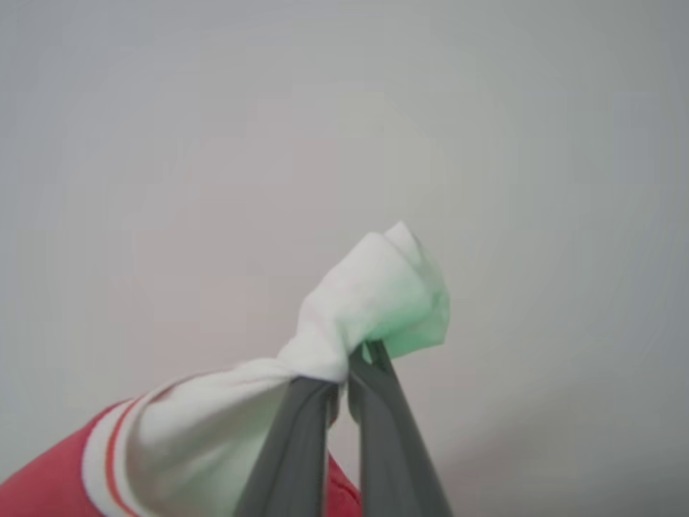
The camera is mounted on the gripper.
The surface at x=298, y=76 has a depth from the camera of 282 mm.
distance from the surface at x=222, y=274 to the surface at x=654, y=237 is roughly 329 mm
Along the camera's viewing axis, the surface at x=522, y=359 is 278 mm out.
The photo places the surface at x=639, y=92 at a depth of 243 mm.
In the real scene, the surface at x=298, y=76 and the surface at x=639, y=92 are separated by 246 mm, point to point.
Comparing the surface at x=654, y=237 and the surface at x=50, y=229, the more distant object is the surface at x=50, y=229.
